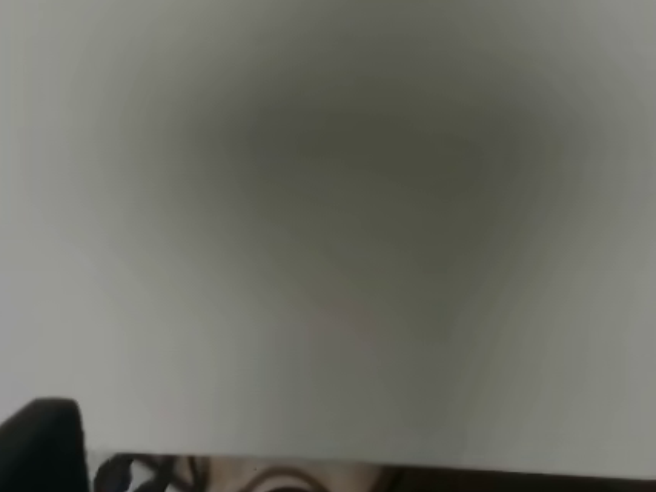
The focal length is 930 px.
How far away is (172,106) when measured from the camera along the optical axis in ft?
0.984

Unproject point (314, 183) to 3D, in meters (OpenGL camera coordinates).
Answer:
(-0.004, 0.020, -0.299)

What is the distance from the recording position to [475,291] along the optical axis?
29.9cm

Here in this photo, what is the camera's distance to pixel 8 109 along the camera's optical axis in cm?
30.0

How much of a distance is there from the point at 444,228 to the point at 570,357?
0.058 metres

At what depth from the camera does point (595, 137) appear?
298mm

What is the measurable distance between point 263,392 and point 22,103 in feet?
0.392

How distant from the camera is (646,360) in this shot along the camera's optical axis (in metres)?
0.297

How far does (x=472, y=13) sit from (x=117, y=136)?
121mm

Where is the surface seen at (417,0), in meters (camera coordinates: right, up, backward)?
(0.029, 0.079, -0.298)

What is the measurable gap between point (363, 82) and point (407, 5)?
0.029 metres

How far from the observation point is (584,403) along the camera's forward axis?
0.298m

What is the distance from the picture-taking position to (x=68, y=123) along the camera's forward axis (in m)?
0.300

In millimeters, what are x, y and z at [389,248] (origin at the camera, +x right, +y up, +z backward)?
(20, -1, -299)

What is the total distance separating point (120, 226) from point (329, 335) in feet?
0.246

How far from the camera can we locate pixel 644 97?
29.7 cm

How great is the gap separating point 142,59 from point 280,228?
0.230 ft

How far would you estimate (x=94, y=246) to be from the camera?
0.984 ft
